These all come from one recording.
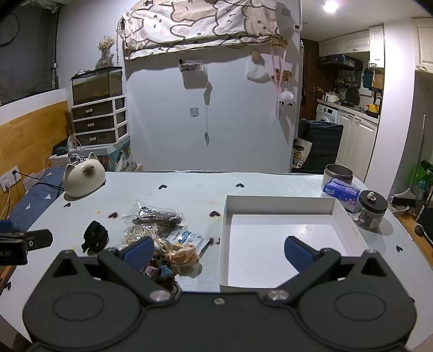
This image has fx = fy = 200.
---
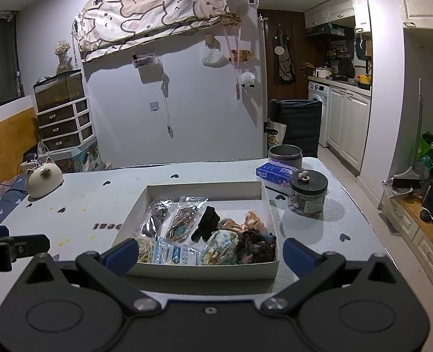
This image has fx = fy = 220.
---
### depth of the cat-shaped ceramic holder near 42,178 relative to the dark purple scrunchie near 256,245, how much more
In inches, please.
12.0 inches.

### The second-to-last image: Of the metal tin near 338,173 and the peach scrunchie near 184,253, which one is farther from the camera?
The metal tin.

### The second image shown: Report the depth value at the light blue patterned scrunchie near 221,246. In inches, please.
14.9 inches.

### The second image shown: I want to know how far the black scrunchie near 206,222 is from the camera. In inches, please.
18.2 inches.

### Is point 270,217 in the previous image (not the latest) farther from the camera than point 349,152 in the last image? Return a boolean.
False

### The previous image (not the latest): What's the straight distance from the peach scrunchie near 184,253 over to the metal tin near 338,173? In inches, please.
23.7 inches.

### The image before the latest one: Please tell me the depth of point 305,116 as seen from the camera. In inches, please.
123.2 inches.

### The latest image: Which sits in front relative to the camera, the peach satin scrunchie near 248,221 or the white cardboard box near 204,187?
The peach satin scrunchie.

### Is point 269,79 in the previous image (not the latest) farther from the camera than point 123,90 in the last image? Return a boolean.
False

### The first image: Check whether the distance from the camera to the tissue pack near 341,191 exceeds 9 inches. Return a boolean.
True

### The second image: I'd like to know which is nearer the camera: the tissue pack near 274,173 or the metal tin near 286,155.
The tissue pack.

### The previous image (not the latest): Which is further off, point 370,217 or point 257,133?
Point 257,133.

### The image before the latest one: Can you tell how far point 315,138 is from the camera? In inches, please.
52.0 inches.

